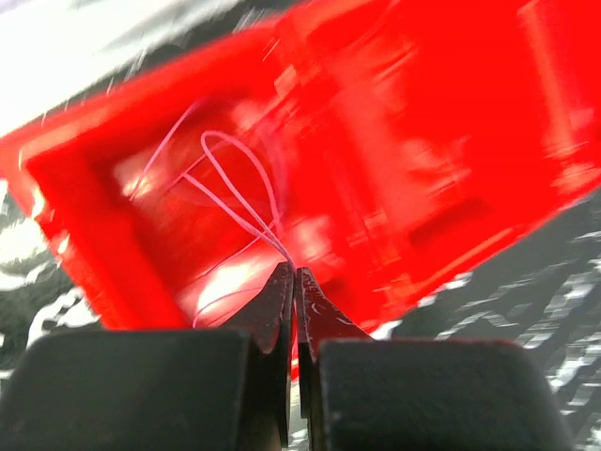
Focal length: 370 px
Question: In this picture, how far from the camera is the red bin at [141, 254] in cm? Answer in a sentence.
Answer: Seen from the camera, the red bin at [141, 254] lies at a depth of 21.4 cm.

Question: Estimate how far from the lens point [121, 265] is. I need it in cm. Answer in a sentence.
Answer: The distance between the lens and point [121, 265] is 17.2 cm.

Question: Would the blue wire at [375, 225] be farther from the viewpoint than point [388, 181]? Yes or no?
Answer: I'd need a view that shows the blue wire, and this one doesn't.

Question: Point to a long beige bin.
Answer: This photo doesn't show any long beige bin.

